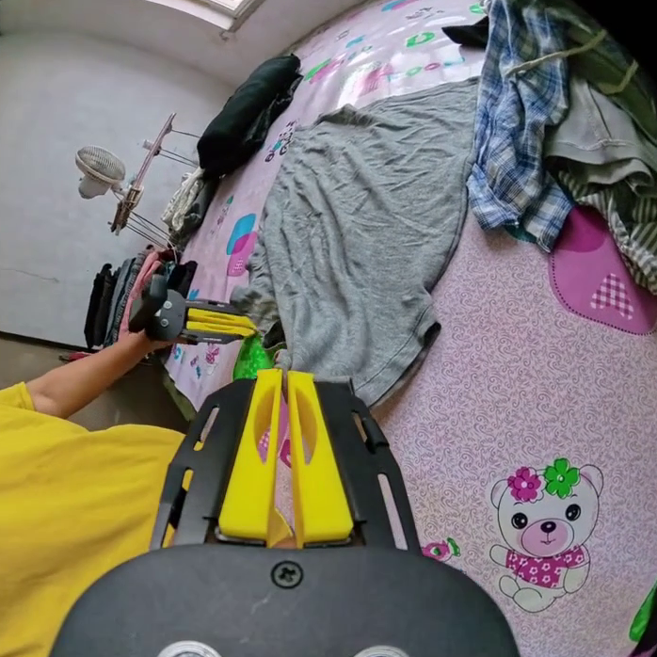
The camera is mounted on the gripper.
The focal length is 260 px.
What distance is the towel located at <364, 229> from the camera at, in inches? Roughly 15.3 in
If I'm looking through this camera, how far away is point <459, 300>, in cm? Roughly 27.7 cm
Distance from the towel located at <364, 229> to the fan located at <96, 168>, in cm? Roughly 105.9 cm
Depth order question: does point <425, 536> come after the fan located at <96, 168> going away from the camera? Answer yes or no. No
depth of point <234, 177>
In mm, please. Roughly 939 mm
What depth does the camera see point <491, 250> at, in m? Roughly 0.266 m
